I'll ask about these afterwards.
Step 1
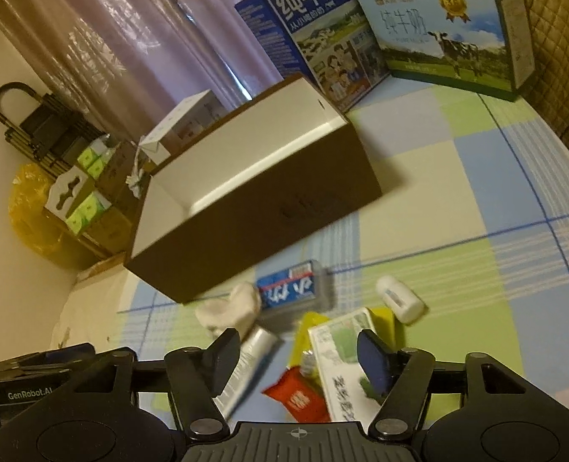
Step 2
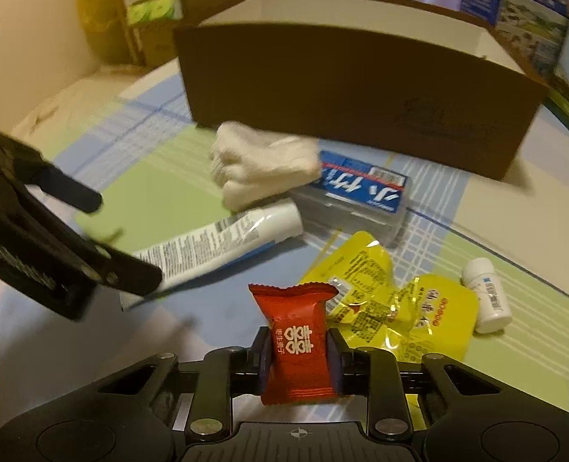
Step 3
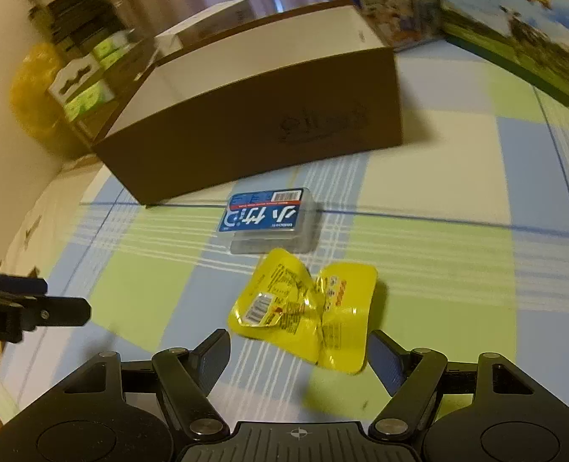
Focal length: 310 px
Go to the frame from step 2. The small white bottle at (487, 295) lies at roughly 0.166m from the camera.
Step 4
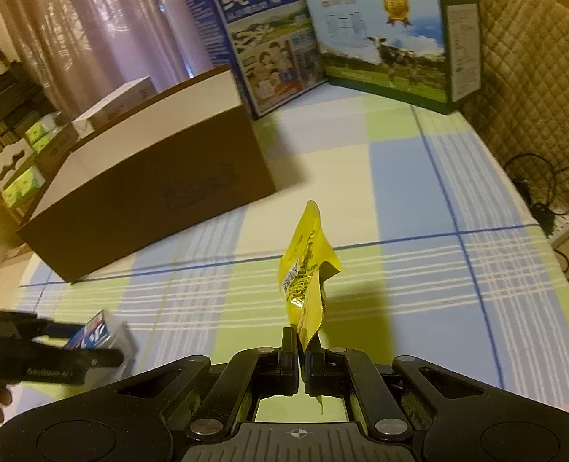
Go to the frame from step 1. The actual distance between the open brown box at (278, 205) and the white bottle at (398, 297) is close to 0.174m.
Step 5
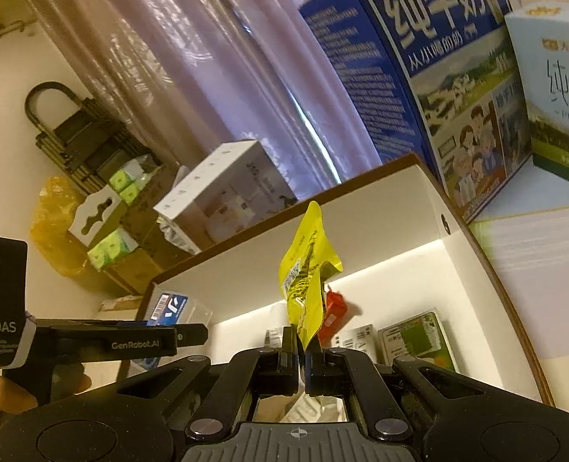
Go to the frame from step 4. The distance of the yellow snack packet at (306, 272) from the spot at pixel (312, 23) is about 0.545m.
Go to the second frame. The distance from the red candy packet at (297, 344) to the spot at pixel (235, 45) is 0.246m.
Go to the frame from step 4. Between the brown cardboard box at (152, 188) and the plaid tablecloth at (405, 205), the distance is 0.271m.
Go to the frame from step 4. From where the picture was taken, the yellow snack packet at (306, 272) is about 0.136m away.
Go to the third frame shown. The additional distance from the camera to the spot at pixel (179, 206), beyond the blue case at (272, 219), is 0.105m.
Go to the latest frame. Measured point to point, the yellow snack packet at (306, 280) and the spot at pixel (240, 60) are 1.327m apart.
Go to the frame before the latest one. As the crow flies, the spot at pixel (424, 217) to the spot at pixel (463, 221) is 0.040m.
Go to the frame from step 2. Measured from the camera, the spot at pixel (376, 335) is 0.169m away.
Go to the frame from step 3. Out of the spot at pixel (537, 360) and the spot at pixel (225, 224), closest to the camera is the spot at pixel (537, 360).
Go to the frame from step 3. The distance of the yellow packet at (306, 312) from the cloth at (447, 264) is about 0.119m.
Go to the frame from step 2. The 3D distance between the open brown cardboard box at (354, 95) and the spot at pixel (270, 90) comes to 0.077m.
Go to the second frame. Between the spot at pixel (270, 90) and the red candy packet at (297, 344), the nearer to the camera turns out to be the red candy packet at (297, 344).
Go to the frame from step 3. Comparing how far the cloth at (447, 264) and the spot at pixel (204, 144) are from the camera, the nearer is the cloth at (447, 264).
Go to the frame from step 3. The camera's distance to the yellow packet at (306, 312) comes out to 0.224m.
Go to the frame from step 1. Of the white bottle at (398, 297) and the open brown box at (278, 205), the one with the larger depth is the open brown box.
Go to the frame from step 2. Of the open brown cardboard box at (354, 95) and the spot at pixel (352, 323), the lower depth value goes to the spot at pixel (352, 323).
